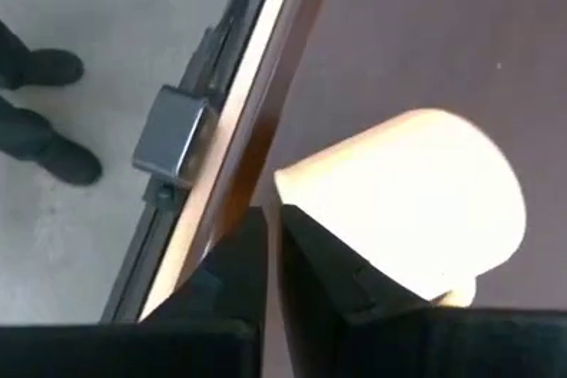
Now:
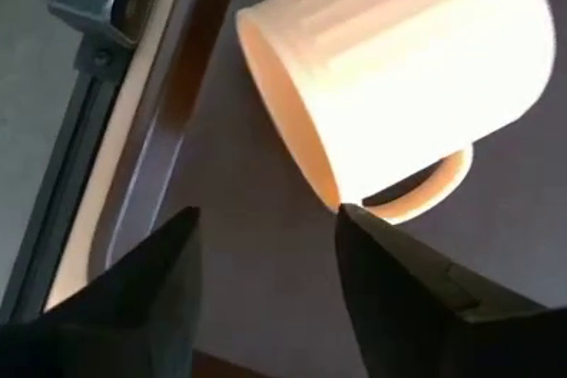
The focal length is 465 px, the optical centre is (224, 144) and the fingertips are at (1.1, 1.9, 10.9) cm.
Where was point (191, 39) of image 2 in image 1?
[239, 177]
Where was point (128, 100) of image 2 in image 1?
[187, 224]
